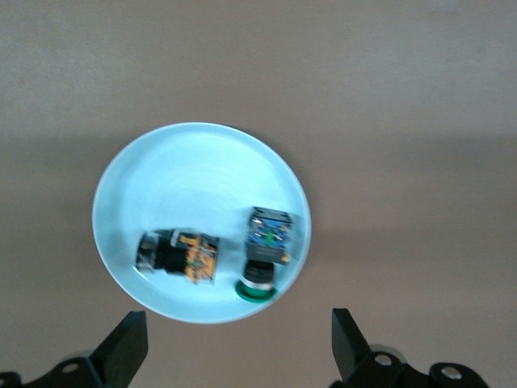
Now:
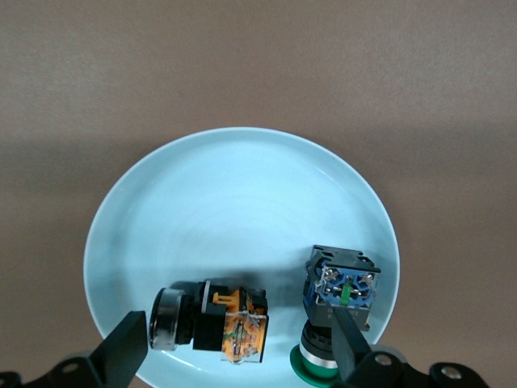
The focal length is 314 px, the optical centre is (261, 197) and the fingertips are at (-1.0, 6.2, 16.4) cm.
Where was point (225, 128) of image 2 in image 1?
[192, 122]
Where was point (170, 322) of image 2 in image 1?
[150, 253]
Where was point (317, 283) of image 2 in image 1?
[250, 229]
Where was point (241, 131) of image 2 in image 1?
[203, 125]
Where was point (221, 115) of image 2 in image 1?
[190, 114]
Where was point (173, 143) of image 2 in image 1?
[155, 131]
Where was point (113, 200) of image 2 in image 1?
[113, 169]
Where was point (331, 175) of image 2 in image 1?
[265, 158]
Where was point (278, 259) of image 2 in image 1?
[228, 216]
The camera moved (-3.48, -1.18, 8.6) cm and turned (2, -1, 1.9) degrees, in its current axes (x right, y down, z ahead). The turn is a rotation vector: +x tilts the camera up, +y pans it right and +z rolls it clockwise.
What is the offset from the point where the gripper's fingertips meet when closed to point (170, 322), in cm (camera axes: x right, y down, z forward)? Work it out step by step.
Match in image 1: (150, 253)
Lens distortion: small
Without the rotation = (150, 253) rotated by (-2, 1, -1.9) degrees = (157, 268)
Shift in y = 268 - 322 = -54 px
Pixels from centre = 268 - 197 = 71 px
Depth = (focal length * move down - pixels from centre * move ahead) / shift = (314 * (-1.18) - 71 * 8.6) / (-54) = (-370.52 - 610.6) / (-54) = -981.12 / (-54) = 18.2 cm
Right of the camera = (x - centre x) * depth / focal length = (170 - 261) * 18.2 / 314 = -5.3 cm
Down from the camera = (y - centre y) * depth / focal length = (322 - 197) * 18.2 / 314 = 7.2 cm
From the fingertips = (right, down, depth) - fingertips = (-5.3, 7.2, 18.2) - (-1.0, 6.2, 16.4) = (-4.3, 1.0, 1.8) cm
Between the fingers? no
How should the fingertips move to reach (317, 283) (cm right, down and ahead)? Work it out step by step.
Match in image 1: (250, 229)
Lens distortion: small
Without the rotation = (250, 229) rotated by (-2, 1, -1.9) degrees = (257, 240)
Shift in x = 257 - 317 = -60 px
Pixels from centre = 257 - 261 = -4 px
Depth = (focal length * move right - pixels from centre * move ahead) / shift = (314 * (-3.48) - (-4) * 8.6) / (-60) = (-1092.72 - (-34.4)) / (-60) = -1058.32 / (-60) = 17.6 cm
Right of the camera = (x - centre x) * depth / focal length = (317 - 261) * 17.6 / 314 = 3.1 cm
Down from the camera = (y - centre y) * depth / focal length = (283 - 197) * 17.6 / 314 = 4.8 cm
From the fingertips = (right, down, depth) - fingertips = (3.1, 4.8, 17.6) - (-1.0, 6.2, 16.4) = (4.1, -1.4, 1.2) cm
Between the fingers? maybe
